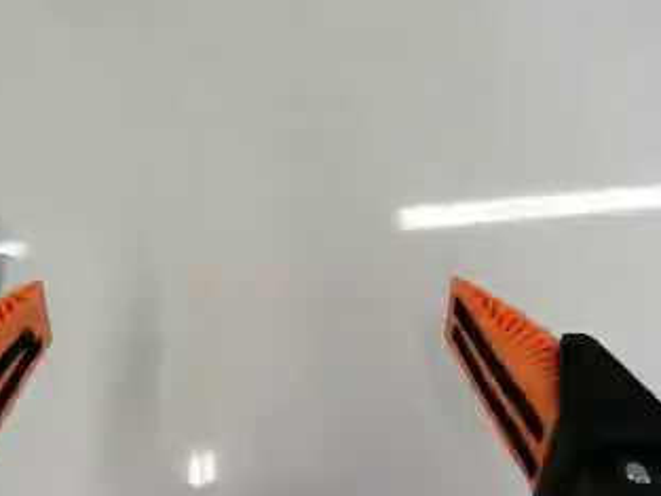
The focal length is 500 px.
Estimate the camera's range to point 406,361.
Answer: roughly 27.8 centimeters
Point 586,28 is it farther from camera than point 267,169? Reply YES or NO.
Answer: YES
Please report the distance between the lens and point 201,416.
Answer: roughly 25.5 centimeters
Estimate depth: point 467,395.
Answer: roughly 27.5 centimeters
